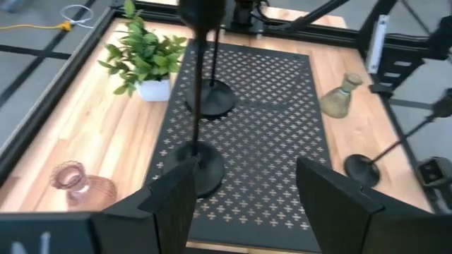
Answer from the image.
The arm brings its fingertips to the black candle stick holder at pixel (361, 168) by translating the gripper 24.5 centimetres to the right, 16.5 centimetres down and 28.7 centimetres forward.
